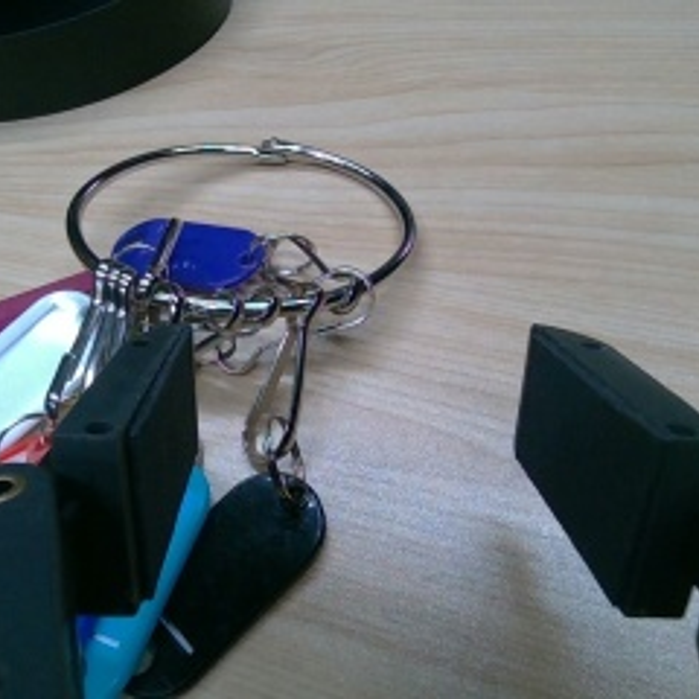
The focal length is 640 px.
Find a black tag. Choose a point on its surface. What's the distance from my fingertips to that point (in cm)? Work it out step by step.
Where the fingertips would meet: pixel (357, 386), depth ≈ 11.2 cm
Black tag: pixel (263, 531), depth ≈ 11.7 cm
Ahead = object depth - fingertip depth = 11.7 - 11.2 = 0.5 cm
Right of the fingertips ≈ -1.7 cm
Down from the fingertips ≈ 2.7 cm
Straight-line distance = √(ahead² + right² + down²) = √(0.5² + (-1.7)² + 2.7²) = 3.2 cm
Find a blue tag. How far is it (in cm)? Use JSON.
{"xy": [216, 263], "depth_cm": 16.2}
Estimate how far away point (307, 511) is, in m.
0.119
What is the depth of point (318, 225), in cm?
17.6
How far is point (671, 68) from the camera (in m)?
0.201
